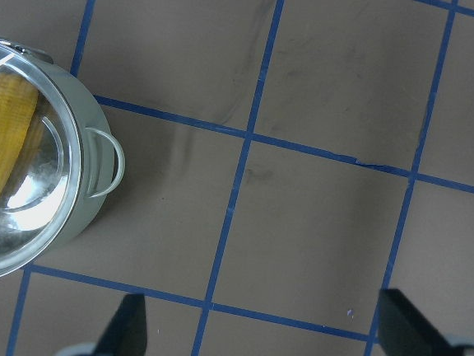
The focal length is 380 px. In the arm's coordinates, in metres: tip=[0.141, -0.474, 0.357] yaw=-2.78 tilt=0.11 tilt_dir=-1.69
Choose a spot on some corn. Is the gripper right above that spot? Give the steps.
Corn: at (8, 108)
Where the gripper would land: (227, 203)
Gap right in the picture ≈ -0.235 m
Gap up in the picture ≈ 0.119 m
Picture right, in the arm's axes = (cos(yaw), sin(yaw)) = (cos(-2.78), sin(-2.78)) = (-0.935, -0.354)
Picture up, in the arm's axes = (-sin(yaw), cos(yaw)) = (0.354, -0.935)
Move = gap right × picture right + gap up × picture up = -0.235 × (-0.935, -0.354) + 0.119 × (0.354, -0.935) = (0.262, -0.028) m
Goal = tip + move = (0.141, -0.474) + (0.262, -0.028) = (0.403, -0.502) m
Distance to move = √(0.262² + (-0.028)²) = 0.263 m
Lined up (within 0.02 m)? 0.263 ≥ 0.02, so no
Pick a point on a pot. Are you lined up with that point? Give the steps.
Pot: at (43, 150)
Where the gripper would land: (227, 203)
Gap right in the picture ≈ -0.211 m
Gap up in the picture ≈ 0.075 m
Picture right, in the arm's axes = (cos(yaw), sin(yaw)) = (cos(-2.78), sin(-2.78)) = (-0.935, -0.354)
Picture up, in the arm's axes = (-sin(yaw), cos(yaw)) = (0.354, -0.935)
Move = gap right × picture right + gap up × picture up = -0.211 × (-0.935, -0.354) + 0.075 × (0.354, -0.935) = (0.224, 0.005) m
Goal = tip + move = (0.141, -0.474) + (0.224, 0.005) = (0.365, -0.469) m
Distance to move = √(0.224² + 0.005²) = 0.224 m
Lined up (within 0.02 m)? 0.224 ≥ 0.02, so no
